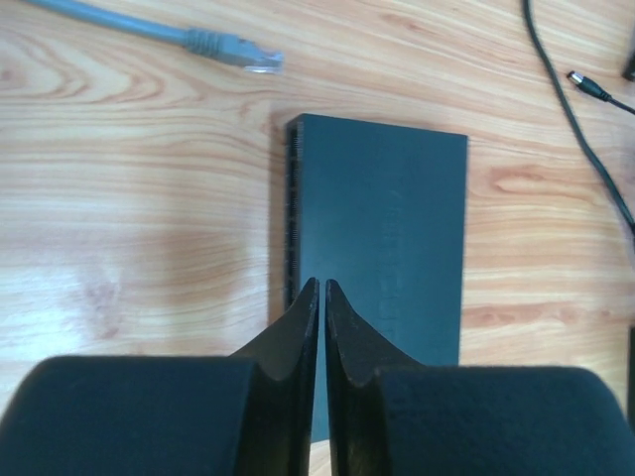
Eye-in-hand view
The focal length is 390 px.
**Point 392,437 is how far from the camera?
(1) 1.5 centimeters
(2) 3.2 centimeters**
(2) 3.2 centimeters

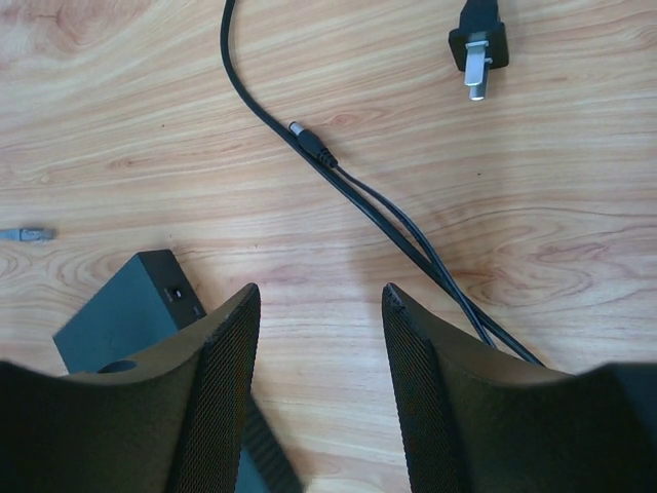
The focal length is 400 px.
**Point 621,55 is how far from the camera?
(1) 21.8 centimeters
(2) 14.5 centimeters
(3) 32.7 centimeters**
(2) 14.5 centimeters

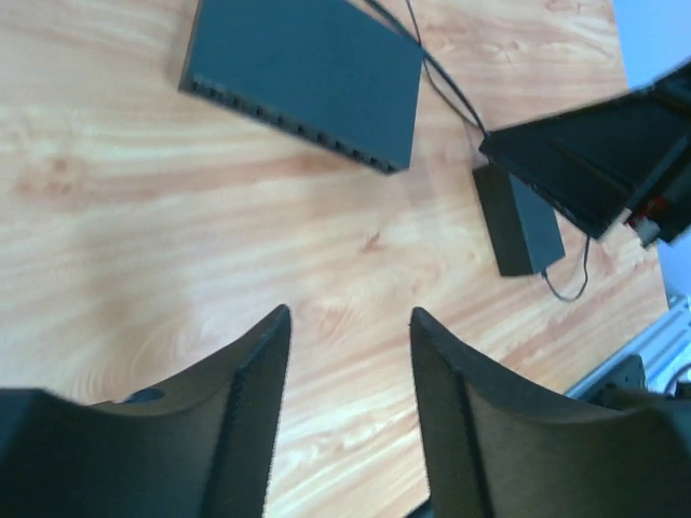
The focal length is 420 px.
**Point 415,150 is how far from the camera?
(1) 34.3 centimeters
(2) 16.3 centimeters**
(1) 34.3 centimeters

